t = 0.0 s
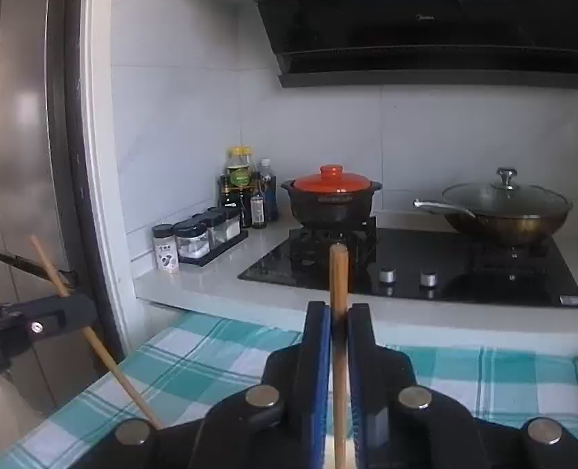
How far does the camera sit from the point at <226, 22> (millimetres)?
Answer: ~1219 mm
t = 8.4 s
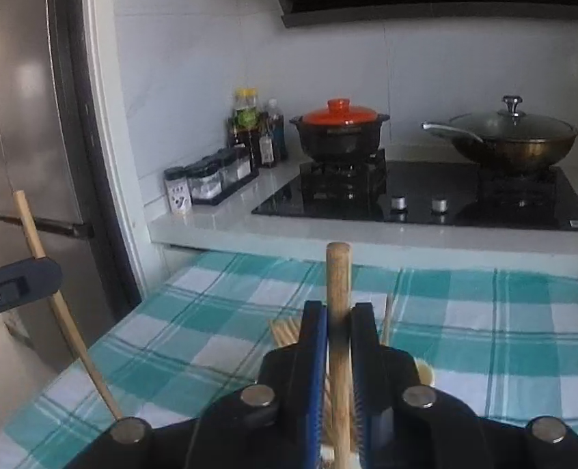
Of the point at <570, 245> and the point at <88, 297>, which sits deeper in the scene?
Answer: The point at <88, 297>
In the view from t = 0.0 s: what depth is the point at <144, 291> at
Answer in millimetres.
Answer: ~975 mm
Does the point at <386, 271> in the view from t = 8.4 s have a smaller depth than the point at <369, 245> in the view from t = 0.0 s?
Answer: Yep
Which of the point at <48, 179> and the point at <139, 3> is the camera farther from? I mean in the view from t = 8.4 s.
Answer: The point at <48, 179>
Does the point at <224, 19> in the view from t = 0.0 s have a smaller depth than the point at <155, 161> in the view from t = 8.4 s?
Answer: Nope
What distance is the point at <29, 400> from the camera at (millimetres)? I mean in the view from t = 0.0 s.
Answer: ~1519 mm
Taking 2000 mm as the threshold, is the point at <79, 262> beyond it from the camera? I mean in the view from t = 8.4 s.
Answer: Nope
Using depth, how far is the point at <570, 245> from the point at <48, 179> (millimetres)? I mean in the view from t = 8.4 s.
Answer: ~1271 mm
